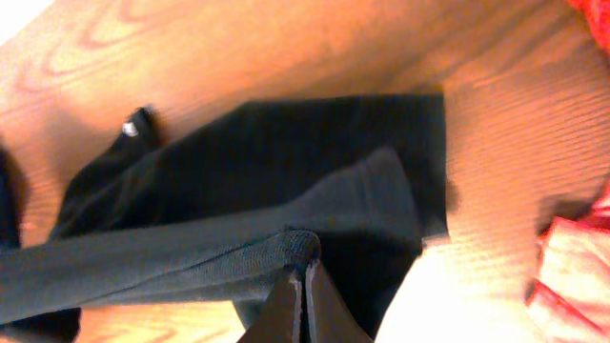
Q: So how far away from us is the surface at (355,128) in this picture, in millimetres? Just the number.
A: 279
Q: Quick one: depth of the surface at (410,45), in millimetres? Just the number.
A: 263
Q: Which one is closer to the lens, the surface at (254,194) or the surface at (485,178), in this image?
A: surface at (485,178)
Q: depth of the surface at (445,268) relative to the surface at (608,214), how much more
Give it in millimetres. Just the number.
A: 51
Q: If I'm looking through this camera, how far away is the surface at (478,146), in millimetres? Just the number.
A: 243
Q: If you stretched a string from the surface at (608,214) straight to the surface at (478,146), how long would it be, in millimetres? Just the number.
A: 89
